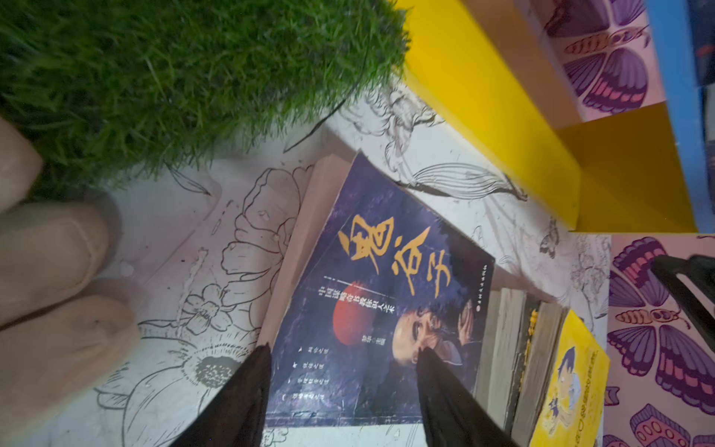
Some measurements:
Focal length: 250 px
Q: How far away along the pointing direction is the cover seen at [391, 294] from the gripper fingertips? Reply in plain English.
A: Roughly 0.075 meters.
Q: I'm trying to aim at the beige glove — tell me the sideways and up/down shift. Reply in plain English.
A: Jog 0.103 meters to the left and 0.006 meters up.
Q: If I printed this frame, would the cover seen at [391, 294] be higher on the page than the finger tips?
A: Yes.
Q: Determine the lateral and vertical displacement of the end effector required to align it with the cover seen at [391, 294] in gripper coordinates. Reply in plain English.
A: Aligning the claw with the cover seen at [391, 294] in gripper coordinates takes 0.036 meters to the right and 0.037 meters down.
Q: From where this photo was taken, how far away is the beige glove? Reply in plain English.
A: About 0.094 meters from the camera.
